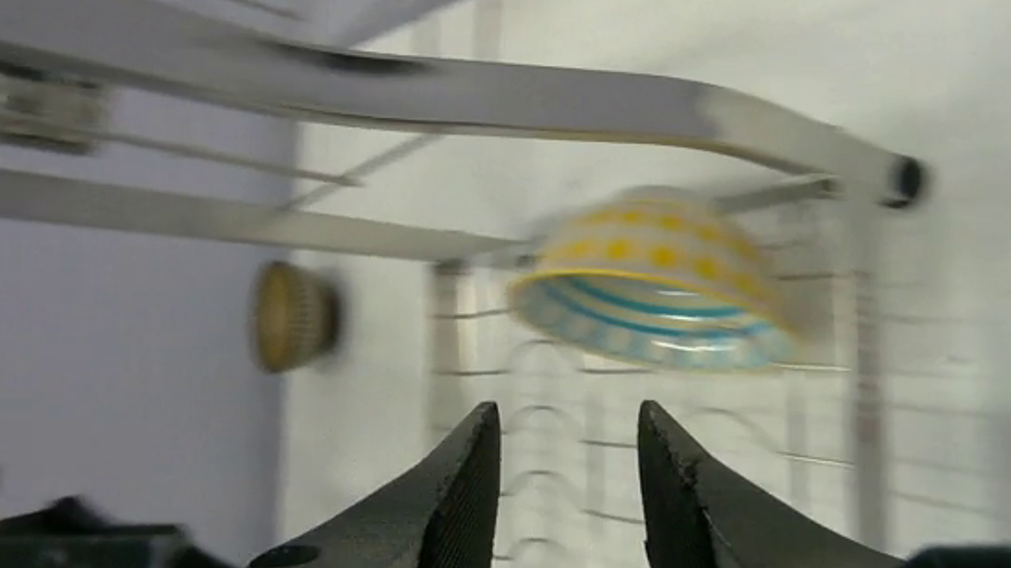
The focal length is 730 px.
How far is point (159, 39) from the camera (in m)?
0.173
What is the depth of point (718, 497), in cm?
9.5
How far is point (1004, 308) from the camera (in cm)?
29.1
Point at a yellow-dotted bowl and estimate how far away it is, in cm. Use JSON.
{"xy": [650, 257], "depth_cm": 25.4}
